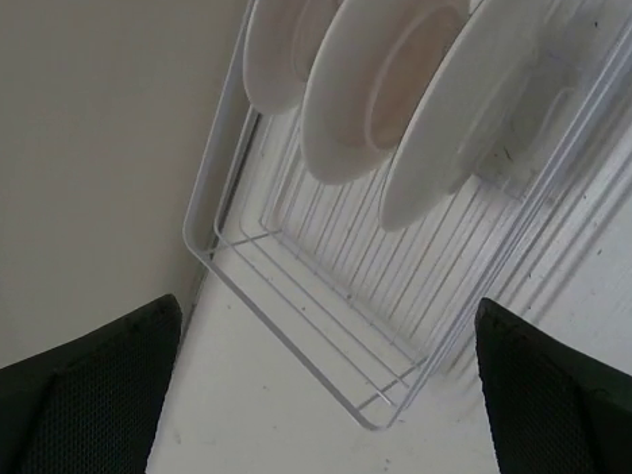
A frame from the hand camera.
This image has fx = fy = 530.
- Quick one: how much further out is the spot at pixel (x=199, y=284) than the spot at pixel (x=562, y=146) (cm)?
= 37
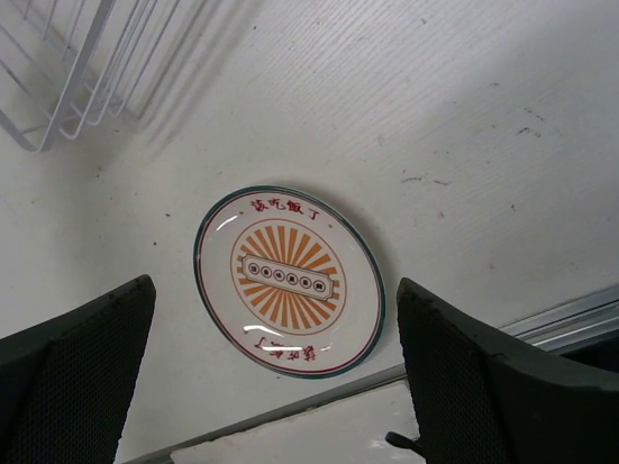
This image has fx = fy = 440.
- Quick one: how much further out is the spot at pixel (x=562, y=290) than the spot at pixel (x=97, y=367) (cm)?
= 23
